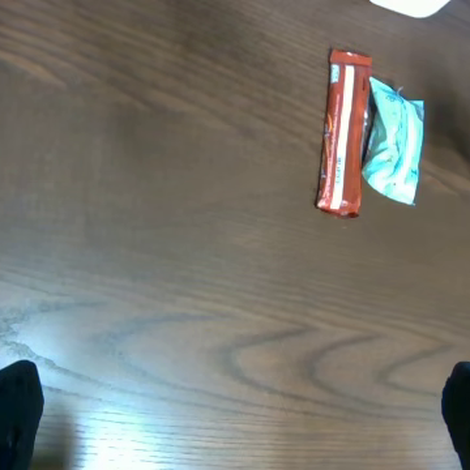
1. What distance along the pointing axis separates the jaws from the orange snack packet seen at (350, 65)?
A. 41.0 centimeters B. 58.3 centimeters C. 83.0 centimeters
A
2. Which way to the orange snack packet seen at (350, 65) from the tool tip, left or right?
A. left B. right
B
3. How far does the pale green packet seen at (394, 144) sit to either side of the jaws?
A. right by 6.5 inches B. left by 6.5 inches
A
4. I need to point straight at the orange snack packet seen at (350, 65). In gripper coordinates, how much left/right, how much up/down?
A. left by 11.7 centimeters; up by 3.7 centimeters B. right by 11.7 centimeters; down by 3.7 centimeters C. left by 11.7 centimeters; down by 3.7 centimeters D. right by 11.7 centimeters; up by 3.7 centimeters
D
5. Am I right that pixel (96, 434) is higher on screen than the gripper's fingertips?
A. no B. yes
A
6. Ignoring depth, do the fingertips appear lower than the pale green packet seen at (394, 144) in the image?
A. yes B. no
A
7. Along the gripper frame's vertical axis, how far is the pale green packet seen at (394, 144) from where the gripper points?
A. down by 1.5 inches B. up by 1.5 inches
A
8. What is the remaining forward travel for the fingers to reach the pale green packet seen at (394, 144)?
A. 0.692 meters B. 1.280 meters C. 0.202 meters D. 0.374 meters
D
